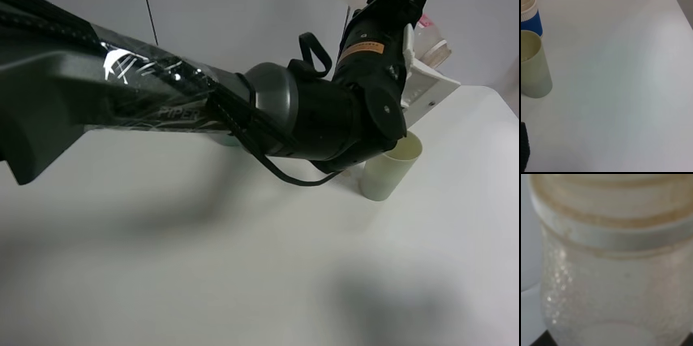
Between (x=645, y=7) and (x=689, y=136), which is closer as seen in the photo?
(x=689, y=136)

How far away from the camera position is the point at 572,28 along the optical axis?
46.3cm

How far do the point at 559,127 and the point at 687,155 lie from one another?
22.6 cm

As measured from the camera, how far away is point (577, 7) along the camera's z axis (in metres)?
0.507

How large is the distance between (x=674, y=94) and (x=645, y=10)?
10.70 inches

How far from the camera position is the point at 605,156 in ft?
1.007

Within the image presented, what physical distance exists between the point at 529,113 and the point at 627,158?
7.66 inches

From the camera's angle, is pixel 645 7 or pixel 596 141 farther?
pixel 645 7

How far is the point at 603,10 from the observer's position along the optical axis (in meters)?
0.505

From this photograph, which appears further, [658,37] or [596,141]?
[658,37]

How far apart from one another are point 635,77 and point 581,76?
117 mm

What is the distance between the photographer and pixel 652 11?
507 millimetres

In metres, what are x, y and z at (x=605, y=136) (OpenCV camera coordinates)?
(-0.003, 0.090, 0.324)

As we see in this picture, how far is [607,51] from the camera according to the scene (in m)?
0.426

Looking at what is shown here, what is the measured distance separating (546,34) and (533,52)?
0.473 feet

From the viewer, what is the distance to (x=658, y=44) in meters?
0.441

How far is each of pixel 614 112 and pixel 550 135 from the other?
0.398ft

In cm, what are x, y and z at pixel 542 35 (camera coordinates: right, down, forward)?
(-15.6, -12.3, 43.8)

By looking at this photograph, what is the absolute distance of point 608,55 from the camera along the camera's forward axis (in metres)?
0.420

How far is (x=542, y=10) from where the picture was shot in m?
0.496

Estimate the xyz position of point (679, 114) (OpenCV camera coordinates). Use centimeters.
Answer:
(14.1, 5.6, 34.7)
